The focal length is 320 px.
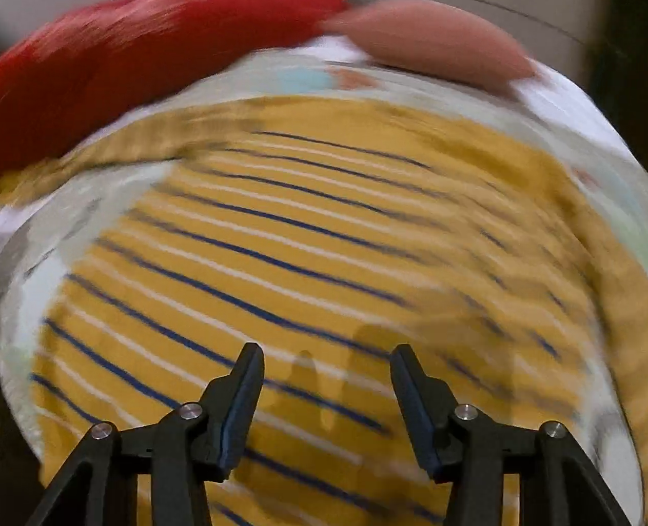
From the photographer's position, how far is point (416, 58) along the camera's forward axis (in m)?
0.497

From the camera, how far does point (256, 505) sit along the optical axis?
0.110 metres

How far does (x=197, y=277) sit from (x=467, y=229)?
0.200m

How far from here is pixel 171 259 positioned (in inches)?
8.20

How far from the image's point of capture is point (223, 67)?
1.677ft

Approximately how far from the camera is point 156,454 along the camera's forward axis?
0.184ft

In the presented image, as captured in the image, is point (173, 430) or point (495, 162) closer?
point (173, 430)

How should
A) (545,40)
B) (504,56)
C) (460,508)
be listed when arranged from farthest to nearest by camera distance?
(545,40) → (504,56) → (460,508)

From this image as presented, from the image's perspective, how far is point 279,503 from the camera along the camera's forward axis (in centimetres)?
11.1

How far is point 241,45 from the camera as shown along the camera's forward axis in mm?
517

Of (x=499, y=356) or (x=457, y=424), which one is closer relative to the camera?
(x=457, y=424)

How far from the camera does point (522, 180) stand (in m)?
0.274

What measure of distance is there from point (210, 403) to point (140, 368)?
0.103 meters

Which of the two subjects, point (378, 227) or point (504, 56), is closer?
point (378, 227)

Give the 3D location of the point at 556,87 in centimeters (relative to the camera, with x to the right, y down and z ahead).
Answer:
(70.5, -53.7, 65.2)

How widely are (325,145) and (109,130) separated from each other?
14.87 inches

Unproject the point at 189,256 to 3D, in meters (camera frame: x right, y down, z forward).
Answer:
(-0.096, -0.005, 0.210)

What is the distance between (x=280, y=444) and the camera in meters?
0.130

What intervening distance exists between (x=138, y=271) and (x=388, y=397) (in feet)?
0.605

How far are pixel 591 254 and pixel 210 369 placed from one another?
0.997ft

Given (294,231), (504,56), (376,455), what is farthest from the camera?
(504,56)

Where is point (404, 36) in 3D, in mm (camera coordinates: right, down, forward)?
(150, -430, 470)

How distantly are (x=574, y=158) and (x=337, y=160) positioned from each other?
1.269 ft
